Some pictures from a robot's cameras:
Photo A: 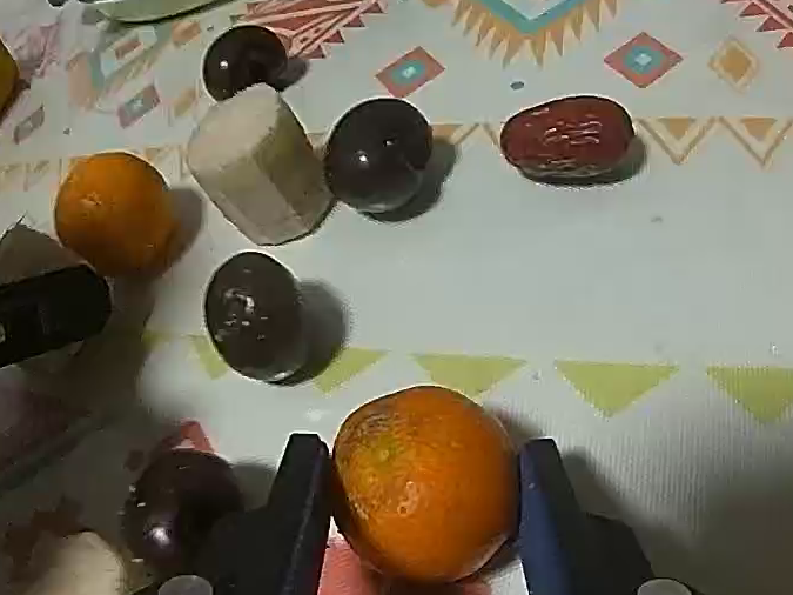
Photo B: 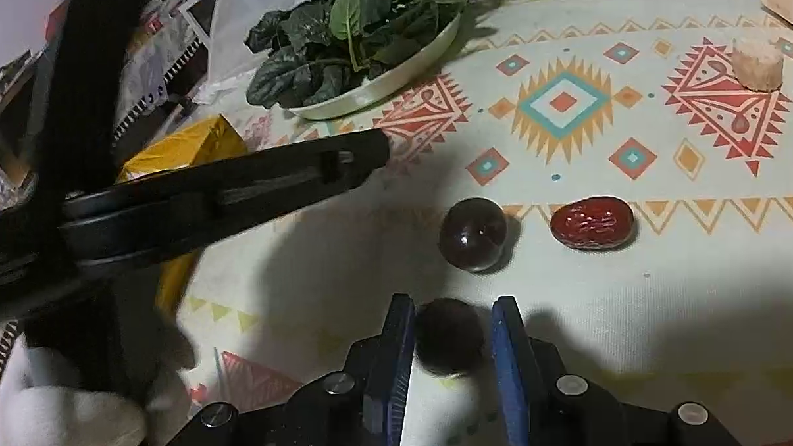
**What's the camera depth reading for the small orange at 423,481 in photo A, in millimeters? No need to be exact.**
About 105 mm

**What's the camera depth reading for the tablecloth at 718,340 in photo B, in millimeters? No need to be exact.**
About 108 mm

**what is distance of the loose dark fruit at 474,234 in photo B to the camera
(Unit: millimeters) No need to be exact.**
About 151 mm

